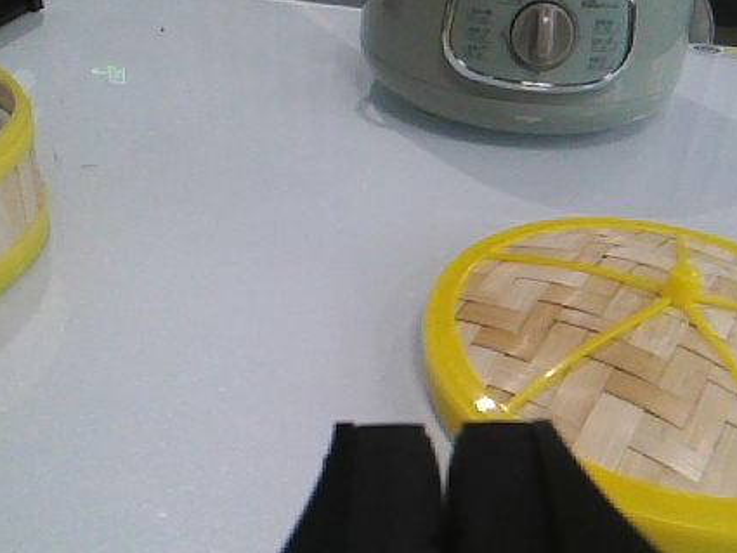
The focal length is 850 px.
- the spot at pixel [141, 136] / the woven lid located at [677, 382] distance (cm): 39
- the spot at pixel [358, 227] distance from viewpoint (cm): 49
- the woven lid located at [677, 382] depth from viewpoint (cm): 33
- depth to the spot at pixel [264, 233] (cm): 48
- measured depth of the spot at pixel [141, 136] (cm): 57
